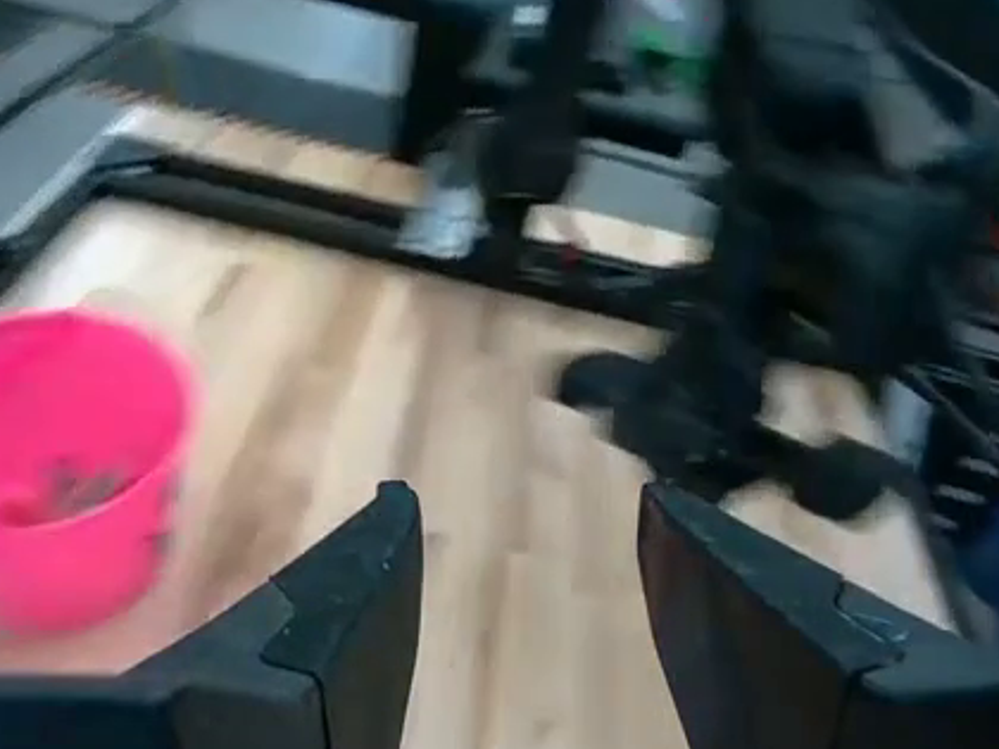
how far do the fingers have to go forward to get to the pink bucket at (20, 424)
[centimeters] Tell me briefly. 30.8 centimetres forward.
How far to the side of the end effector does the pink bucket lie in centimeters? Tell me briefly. My estimate is 26.6 centimetres to the left.
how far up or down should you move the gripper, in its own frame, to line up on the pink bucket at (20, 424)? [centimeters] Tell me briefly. It's 11.9 centimetres down in the gripper's frame.
